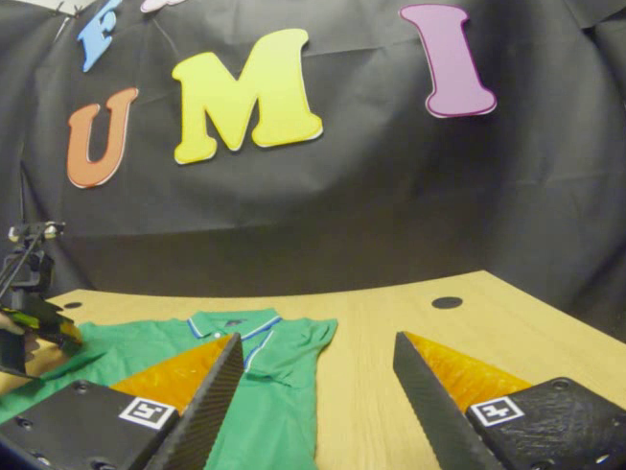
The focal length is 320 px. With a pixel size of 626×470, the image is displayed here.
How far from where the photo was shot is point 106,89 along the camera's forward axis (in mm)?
692

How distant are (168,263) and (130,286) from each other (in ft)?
0.558

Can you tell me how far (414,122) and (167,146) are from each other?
0.559 meters

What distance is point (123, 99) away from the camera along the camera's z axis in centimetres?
67.8

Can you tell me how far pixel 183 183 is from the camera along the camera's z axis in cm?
64.0

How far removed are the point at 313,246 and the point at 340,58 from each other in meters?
0.457

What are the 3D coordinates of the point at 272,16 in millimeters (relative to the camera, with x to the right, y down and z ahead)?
(-107, -613, 581)

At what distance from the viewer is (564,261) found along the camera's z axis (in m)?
0.508

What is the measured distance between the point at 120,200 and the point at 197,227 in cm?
25.7

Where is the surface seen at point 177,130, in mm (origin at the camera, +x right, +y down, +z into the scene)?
(-325, -272, 641)

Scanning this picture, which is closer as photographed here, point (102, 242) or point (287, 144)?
point (287, 144)

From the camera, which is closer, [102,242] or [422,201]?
[422,201]

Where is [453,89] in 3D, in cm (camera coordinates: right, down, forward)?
(27.2, -30.9, 48.2)

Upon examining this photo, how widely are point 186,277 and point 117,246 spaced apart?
0.731 feet

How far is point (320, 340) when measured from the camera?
1.388ft

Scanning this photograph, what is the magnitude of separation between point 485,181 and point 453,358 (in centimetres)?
54.0

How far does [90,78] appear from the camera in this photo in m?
0.706

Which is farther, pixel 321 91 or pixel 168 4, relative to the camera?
pixel 168 4

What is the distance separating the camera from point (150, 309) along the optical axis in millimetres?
613

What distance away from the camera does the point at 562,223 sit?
1.638ft

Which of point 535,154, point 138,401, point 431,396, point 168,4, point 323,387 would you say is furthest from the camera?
point 168,4

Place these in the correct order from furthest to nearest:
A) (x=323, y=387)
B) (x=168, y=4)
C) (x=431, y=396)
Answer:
(x=168, y=4), (x=323, y=387), (x=431, y=396)

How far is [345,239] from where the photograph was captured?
2.004 ft
